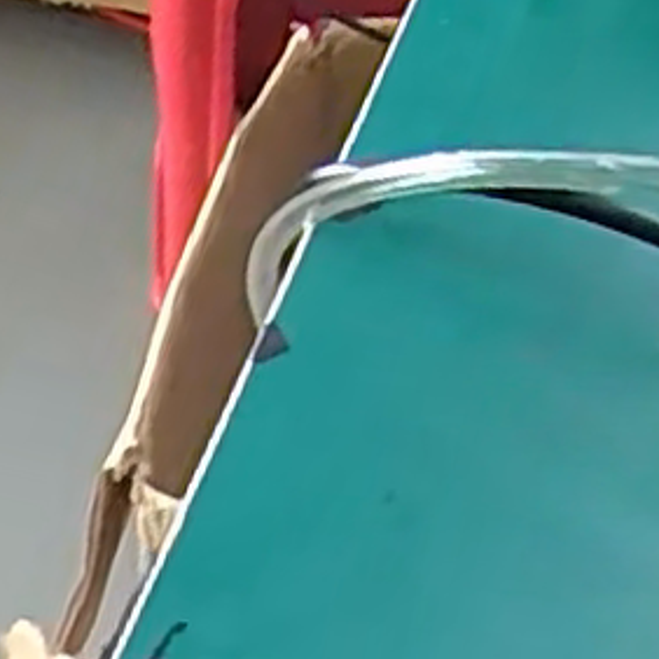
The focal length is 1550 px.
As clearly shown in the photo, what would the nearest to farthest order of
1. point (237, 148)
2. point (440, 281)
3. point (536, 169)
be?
1. point (536, 169)
2. point (440, 281)
3. point (237, 148)

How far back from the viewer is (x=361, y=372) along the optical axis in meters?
0.291

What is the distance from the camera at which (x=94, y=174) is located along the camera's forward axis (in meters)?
1.368

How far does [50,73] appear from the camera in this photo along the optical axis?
1.517 metres

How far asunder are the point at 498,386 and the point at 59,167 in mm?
1160

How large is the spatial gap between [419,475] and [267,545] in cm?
3.0

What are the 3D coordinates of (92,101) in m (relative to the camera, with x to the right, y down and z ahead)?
(-0.223, -0.215, 1.455)

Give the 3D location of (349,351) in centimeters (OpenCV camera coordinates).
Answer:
(0.4, 0.4, 29.5)

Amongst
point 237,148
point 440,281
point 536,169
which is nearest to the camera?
point 536,169

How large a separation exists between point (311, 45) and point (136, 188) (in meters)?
0.488

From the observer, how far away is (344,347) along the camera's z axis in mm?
296

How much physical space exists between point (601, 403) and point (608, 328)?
0.71 inches

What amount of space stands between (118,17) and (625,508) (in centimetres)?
129.9

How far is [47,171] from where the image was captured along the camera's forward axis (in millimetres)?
1409

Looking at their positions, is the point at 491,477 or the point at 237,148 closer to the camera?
the point at 491,477

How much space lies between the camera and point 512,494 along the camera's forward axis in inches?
10.79

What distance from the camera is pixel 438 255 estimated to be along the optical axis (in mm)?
312

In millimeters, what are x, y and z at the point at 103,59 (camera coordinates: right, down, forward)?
(-221, -265, 1516)

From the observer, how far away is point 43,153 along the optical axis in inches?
56.15

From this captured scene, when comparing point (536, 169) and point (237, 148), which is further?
point (237, 148)

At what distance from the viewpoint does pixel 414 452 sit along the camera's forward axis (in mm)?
282

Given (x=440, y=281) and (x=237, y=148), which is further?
(x=237, y=148)
